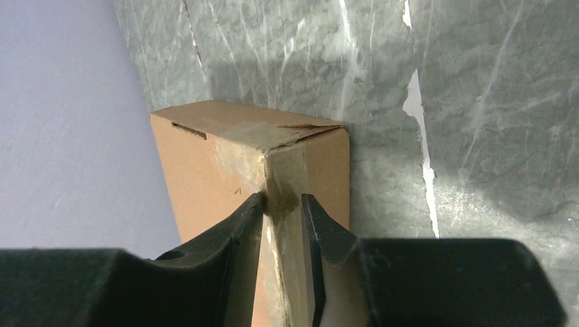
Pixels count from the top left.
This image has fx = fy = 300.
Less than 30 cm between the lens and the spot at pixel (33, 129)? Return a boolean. false
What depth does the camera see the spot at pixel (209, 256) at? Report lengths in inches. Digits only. 2.7
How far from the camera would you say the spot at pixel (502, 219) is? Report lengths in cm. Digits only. 12.4
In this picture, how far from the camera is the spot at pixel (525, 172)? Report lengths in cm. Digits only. 11.2
